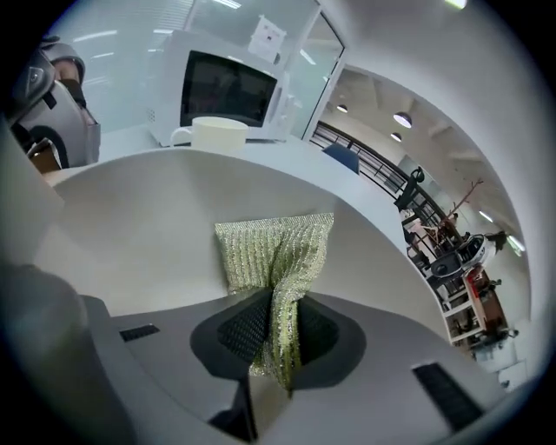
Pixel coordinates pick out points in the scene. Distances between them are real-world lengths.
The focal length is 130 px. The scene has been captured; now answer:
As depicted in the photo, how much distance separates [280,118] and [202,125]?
0.366 m

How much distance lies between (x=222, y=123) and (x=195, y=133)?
40 millimetres

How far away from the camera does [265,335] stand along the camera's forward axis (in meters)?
0.081

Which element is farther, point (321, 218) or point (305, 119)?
point (305, 119)

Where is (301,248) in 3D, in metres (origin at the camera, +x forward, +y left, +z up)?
(0.104, -0.016, -0.020)

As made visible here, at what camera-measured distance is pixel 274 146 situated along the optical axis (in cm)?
44.6

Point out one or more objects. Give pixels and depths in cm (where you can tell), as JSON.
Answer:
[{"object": "scrubber", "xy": [274, 253], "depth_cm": 11.2}, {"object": "pan wall", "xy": [131, 227]}]

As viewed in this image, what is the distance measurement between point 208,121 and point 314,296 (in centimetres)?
24.3

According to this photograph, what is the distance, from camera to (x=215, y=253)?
0.118 metres

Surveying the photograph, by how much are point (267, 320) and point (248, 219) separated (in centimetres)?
8.5

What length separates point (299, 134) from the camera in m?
1.905

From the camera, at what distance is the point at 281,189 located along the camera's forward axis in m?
0.112

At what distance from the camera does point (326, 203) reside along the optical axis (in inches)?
4.46

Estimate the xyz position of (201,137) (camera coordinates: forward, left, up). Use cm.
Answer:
(14.1, 10.5, 11.3)

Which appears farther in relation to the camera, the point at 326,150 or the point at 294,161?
the point at 326,150

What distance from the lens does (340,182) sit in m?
0.425

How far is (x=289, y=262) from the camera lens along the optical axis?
0.337 feet

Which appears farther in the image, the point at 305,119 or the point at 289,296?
the point at 305,119
